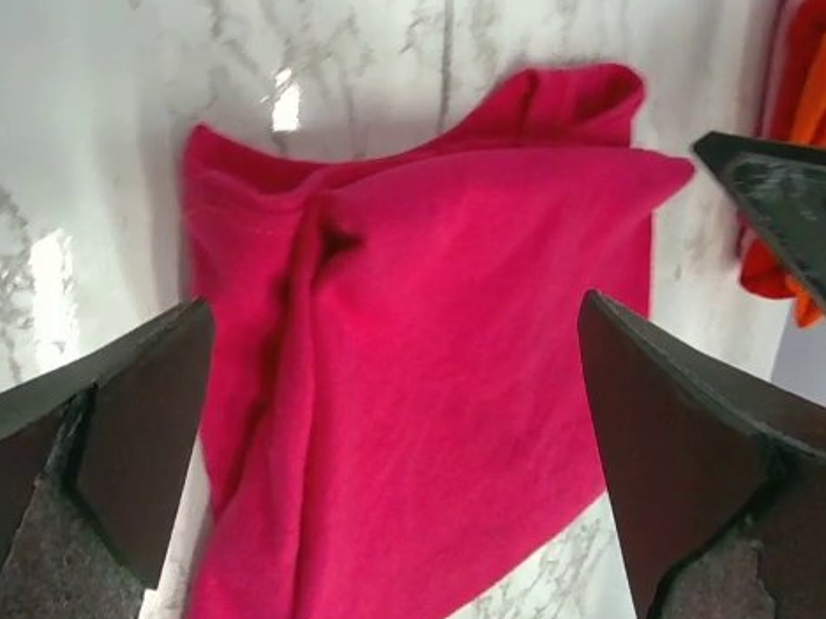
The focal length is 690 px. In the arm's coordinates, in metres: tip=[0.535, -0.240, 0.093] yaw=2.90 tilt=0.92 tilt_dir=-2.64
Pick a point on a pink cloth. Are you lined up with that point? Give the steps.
Pink cloth: at (399, 434)
Going straight down, the gripper lands at: (266, 256)
Offset right in the image ≈ 0.059 m
Offset up in the image ≈ -0.089 m
Image right, in the arm's axes = (cos(yaw), sin(yaw)) = (cos(2.90), sin(2.90)) = (-0.971, 0.239)
Image up, in the arm's axes = (-sin(yaw), cos(yaw)) = (-0.239, -0.971)
Move = offset right × image right + offset up × image up = 0.059 × (-0.971, 0.239) + (-0.089) × (-0.239, -0.971) = (-0.036, 0.101) m
Target = tip + move = (0.535, -0.240) + (-0.036, 0.101) = (0.499, -0.139) m
Distance to move = √((-0.036)² + 0.101²) = 0.107 m
Lined up (within 0.02 m)? 0.107 ≥ 0.02, so no
